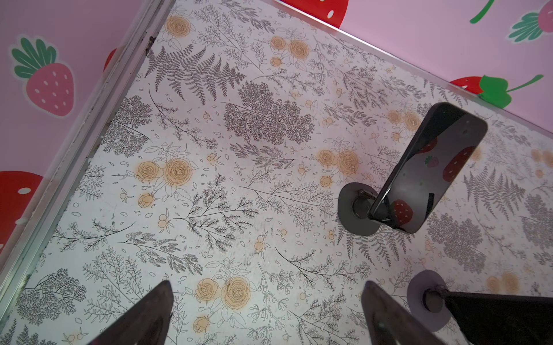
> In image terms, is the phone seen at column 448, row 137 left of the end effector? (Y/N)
N
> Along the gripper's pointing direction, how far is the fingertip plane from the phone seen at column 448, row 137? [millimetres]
I'd say 151 mm.
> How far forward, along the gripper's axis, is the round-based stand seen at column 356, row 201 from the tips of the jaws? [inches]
The round-based stand seen at column 356, row 201 is 8.0 in ahead.
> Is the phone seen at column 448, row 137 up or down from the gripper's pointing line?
In gripper coordinates, the vertical direction toward the phone seen at column 448, row 137 is up.
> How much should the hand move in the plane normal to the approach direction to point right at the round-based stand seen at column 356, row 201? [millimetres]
Go 141 mm to the right and 86 mm down.
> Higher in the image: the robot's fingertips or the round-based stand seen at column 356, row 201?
In the image, the round-based stand seen at column 356, row 201 appears higher than the robot's fingertips.
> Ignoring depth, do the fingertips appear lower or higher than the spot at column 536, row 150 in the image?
The fingertips are lower in the image.
